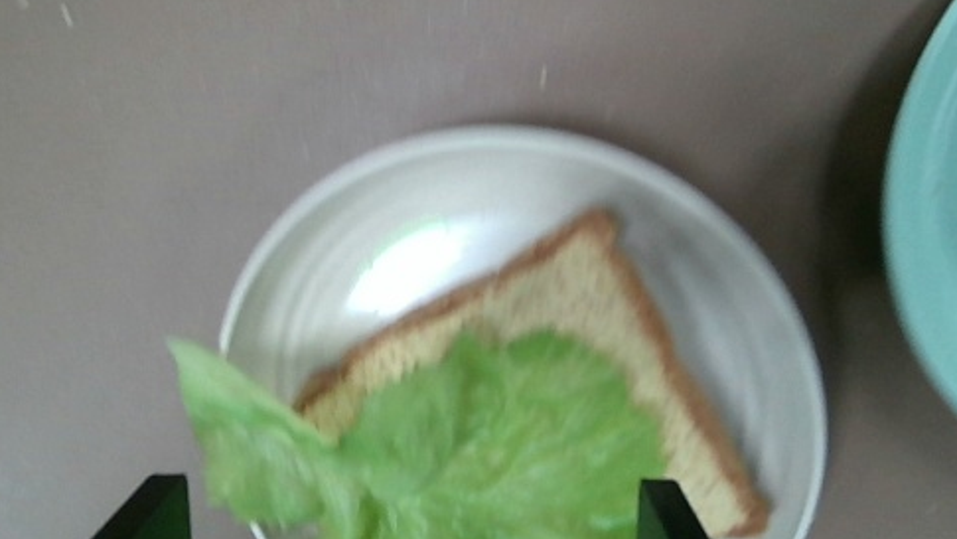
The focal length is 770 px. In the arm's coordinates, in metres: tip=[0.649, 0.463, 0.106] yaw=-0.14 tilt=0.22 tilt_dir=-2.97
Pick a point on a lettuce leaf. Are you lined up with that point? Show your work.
Lettuce leaf: at (468, 500)
Where the gripper would land: (493, 354)
Error right in the image: about -0.007 m
Error up in the image: about -0.048 m
Image right, in the arm's axes = (cos(yaw), sin(yaw)) = (cos(-0.14), sin(-0.14)) = (0.990, -0.140)
Image up, in the arm's axes = (-sin(yaw), cos(yaw)) = (0.140, 0.990)
Move = error right * image right + error up * image up = -0.007 * (0.990, -0.140) + (-0.048) * (0.140, 0.990) = (-0.014, -0.047) m
Target = tip + move = (0.649, 0.463) + (-0.014, -0.047) = (0.635, 0.416) m
Distance to move = sqrt((-0.014)^2 + (-0.047)^2) = 0.049 m
Lined up (within 0.02 m)? 0.049 >= 0.02, so no
